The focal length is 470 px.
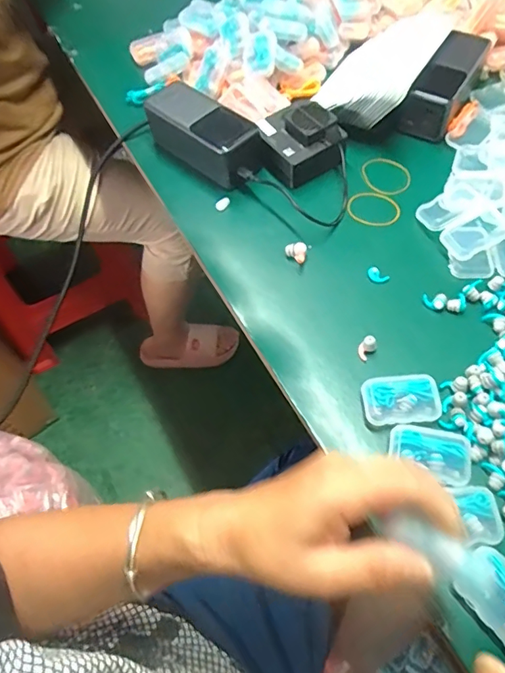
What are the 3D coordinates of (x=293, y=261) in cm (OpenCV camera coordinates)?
(3.8, -6.9, 43.8)

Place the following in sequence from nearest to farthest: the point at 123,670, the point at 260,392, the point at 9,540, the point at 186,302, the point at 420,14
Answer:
the point at 123,670 < the point at 9,540 < the point at 420,14 < the point at 186,302 < the point at 260,392

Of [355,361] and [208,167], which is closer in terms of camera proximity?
[355,361]

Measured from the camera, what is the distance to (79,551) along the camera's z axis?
29.4cm

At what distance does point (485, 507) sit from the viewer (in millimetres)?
305

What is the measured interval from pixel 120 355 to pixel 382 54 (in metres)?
0.929

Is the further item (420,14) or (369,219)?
(420,14)

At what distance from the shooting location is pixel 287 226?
0.460 m

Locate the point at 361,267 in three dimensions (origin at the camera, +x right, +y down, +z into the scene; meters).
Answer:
(0.100, -0.063, 0.430)

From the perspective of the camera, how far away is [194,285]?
98.4 centimetres

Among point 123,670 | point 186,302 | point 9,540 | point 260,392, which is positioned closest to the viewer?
point 123,670

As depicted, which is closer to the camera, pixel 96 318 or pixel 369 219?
pixel 369 219

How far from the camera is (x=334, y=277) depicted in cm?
43.0

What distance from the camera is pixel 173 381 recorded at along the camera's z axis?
1.230m

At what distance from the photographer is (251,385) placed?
118.7 cm

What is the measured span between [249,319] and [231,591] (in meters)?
0.253

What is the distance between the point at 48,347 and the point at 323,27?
978 mm

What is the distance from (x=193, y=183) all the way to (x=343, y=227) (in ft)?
0.546

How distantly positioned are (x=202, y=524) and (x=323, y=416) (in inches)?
5.28

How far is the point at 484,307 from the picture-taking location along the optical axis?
39.4 centimetres

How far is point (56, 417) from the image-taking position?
3.928 ft

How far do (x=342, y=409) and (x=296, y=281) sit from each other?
0.427 ft

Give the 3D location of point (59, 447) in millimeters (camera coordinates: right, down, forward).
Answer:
(-464, 269, 1161)
